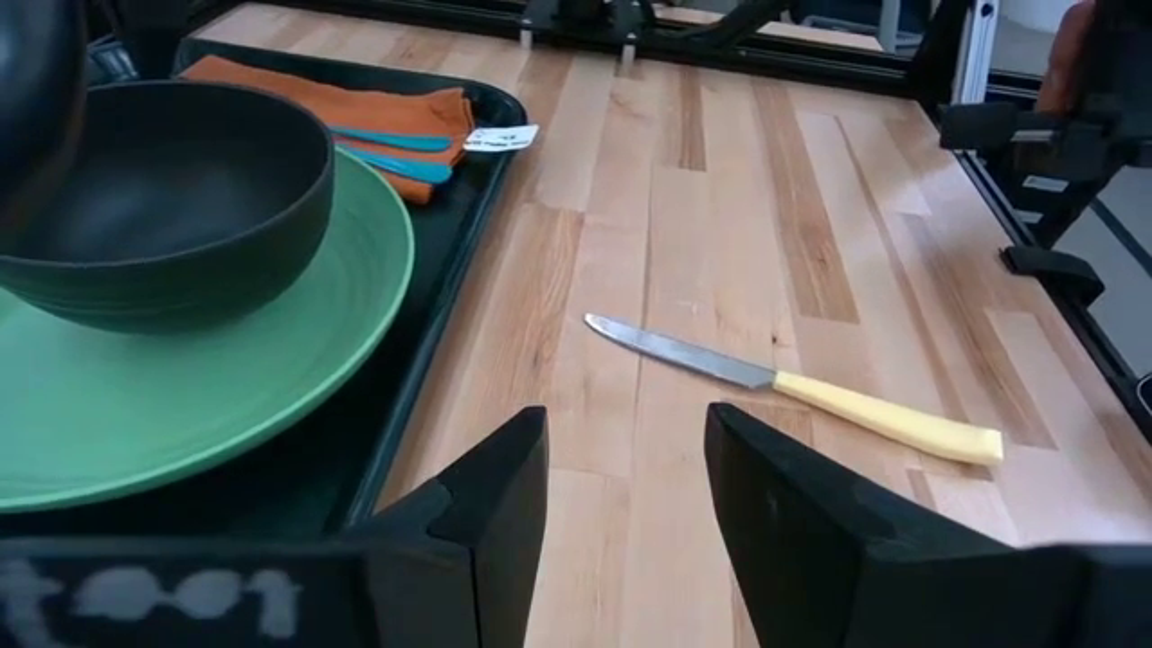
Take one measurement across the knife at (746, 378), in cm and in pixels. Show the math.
Actual size ≈ 20.5 cm
Edge pixels: (604, 337), (1003, 454)
Apparent size = √((1003 - 604)² + (454 - 337)²) = 416 px
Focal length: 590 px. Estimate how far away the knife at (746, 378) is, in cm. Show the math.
Depth = focal length × actual size / apparent size = 590 × 20.5 / 416 = 29.1 cm
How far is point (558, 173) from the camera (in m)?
0.437
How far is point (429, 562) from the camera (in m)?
0.043
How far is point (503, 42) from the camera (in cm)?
60.2
